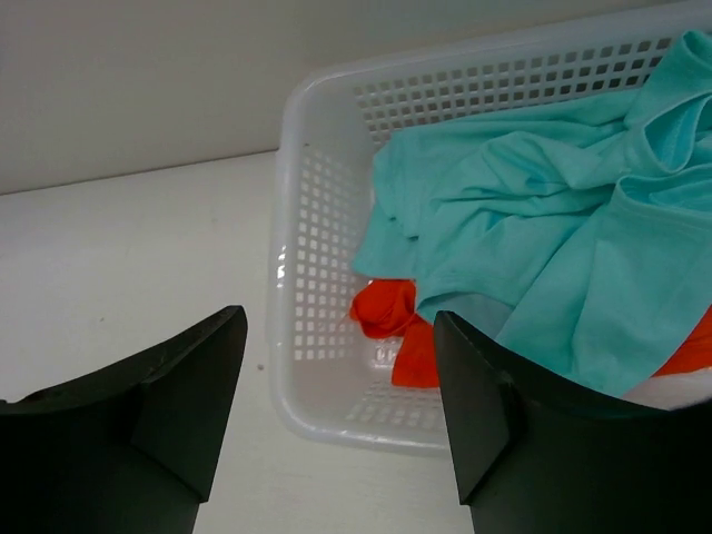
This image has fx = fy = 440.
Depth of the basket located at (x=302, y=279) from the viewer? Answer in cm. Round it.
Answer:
around 32cm
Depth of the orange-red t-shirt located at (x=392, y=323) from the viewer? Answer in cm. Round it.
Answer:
around 35cm
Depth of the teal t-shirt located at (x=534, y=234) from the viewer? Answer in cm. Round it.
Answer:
around 32cm
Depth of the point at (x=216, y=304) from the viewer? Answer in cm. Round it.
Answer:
around 45cm
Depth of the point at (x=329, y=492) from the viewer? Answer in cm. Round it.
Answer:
around 38cm
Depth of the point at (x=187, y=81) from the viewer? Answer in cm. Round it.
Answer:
around 34cm
